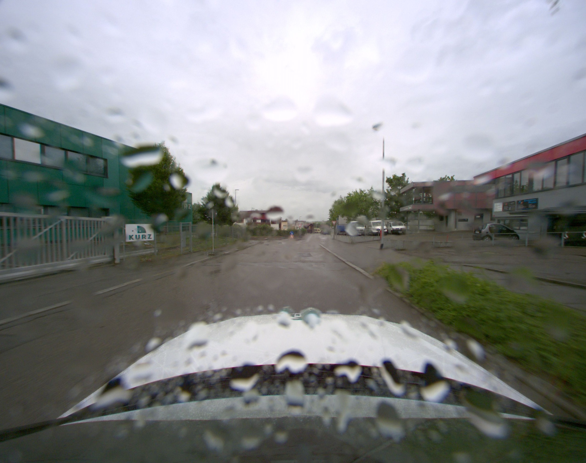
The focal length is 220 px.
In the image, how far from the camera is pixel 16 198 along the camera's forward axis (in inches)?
524

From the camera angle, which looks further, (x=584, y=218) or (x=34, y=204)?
(x=584, y=218)

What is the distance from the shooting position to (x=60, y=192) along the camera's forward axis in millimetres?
15278

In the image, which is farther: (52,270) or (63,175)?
(63,175)

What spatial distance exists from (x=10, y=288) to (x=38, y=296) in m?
2.43

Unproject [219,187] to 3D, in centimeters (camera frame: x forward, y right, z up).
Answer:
(2863, -1008, 550)

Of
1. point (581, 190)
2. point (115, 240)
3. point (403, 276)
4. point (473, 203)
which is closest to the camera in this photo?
point (403, 276)

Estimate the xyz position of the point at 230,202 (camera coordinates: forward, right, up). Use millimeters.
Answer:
(28296, -8604, 3506)

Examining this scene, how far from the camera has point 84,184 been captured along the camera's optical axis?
652 inches

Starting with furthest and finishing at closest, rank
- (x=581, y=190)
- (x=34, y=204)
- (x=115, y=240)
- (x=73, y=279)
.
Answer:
(x=34, y=204)
(x=581, y=190)
(x=115, y=240)
(x=73, y=279)

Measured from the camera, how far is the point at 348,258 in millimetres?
11613

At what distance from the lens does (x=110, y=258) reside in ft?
33.8

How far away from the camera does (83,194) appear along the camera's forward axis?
1656 centimetres

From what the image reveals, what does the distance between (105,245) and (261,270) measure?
7.67m

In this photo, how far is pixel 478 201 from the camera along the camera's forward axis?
28304mm

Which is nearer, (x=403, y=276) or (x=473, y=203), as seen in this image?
(x=403, y=276)

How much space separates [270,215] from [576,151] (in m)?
67.0

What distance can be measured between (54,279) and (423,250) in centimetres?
1669

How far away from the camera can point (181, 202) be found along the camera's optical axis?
1900 cm

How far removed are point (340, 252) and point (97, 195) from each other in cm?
1945

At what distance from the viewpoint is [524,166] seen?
17484 millimetres

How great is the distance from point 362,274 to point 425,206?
27299 millimetres

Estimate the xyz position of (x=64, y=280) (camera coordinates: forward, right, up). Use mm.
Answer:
(7007, -7440, -1577)
